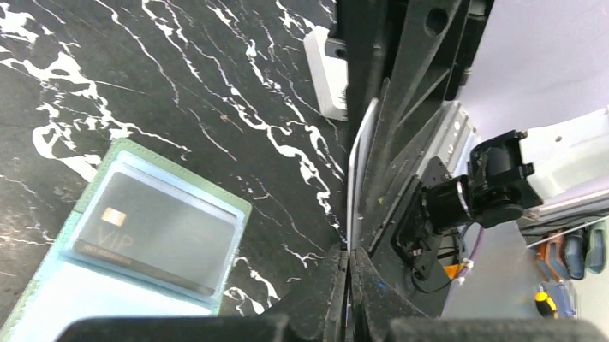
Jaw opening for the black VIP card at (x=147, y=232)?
0.053m
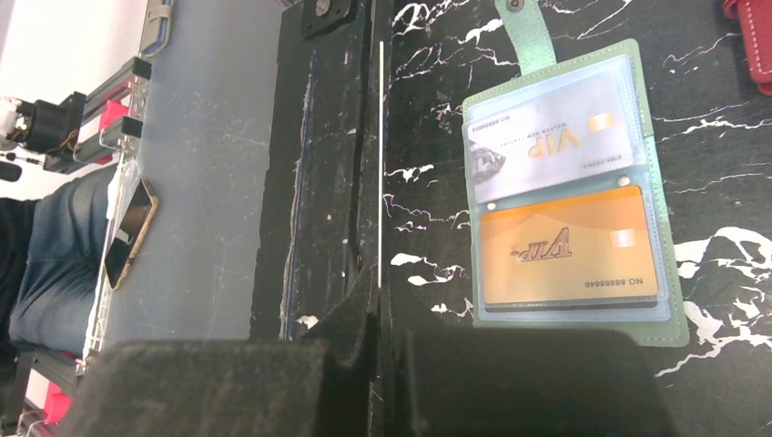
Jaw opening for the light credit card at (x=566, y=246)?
0.053m
